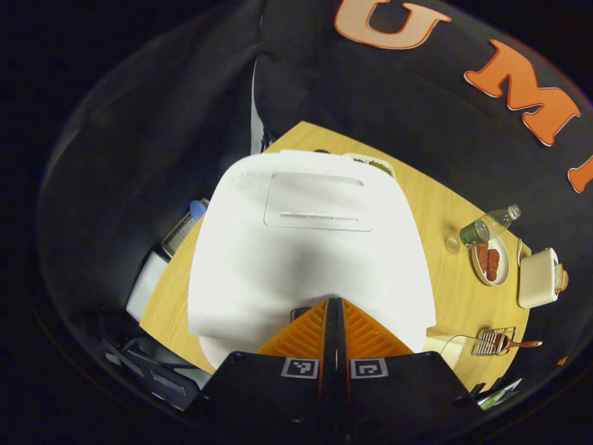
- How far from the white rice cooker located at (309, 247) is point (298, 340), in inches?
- 4.0 inches
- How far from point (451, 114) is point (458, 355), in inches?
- 29.5 inches
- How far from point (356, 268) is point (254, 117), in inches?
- 40.8 inches
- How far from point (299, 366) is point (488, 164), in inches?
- 29.3 inches
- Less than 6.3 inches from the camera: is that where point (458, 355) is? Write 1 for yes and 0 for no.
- 0
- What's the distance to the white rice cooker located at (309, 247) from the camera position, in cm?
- 18.1 centimeters
